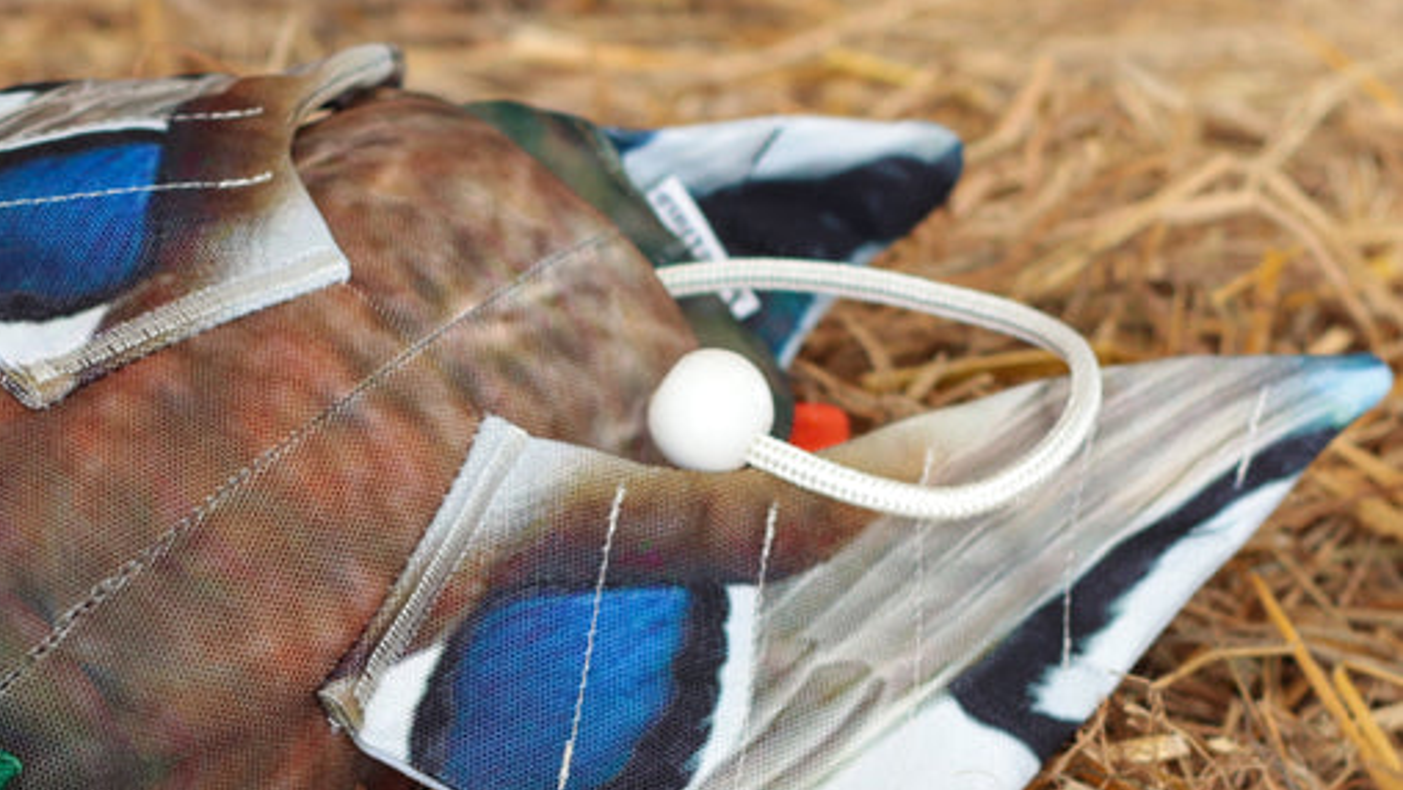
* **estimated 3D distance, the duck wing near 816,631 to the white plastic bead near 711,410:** 5.0 cm.
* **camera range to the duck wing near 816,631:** 57.8 cm.
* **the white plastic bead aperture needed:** 2.4 cm.
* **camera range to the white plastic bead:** 56.6 cm.
